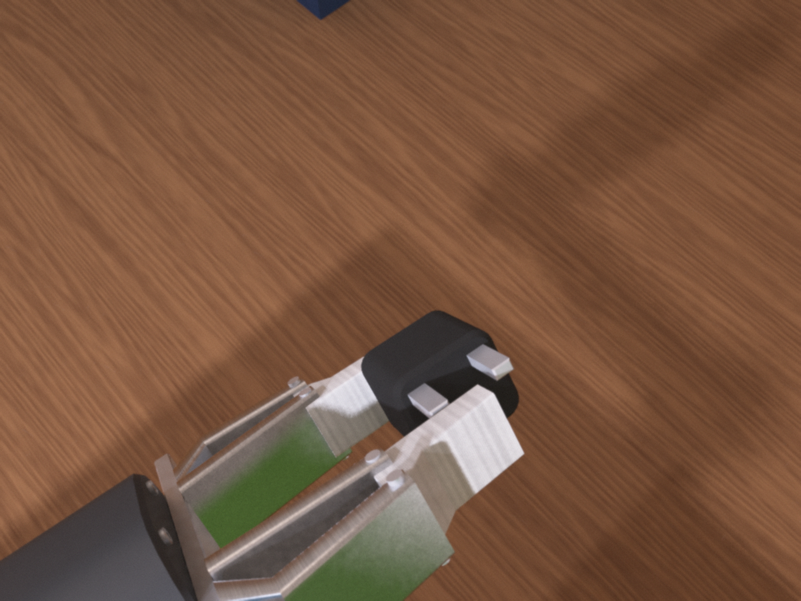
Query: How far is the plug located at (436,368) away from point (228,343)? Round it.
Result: Roughly 109 centimeters.
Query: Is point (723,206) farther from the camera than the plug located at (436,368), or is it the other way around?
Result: Point (723,206).
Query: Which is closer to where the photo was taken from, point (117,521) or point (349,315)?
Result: Point (117,521).
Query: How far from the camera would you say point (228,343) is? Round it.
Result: Roughly 129 centimeters.
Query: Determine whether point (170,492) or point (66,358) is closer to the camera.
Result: Point (170,492).
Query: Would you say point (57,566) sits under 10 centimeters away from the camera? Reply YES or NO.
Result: NO.
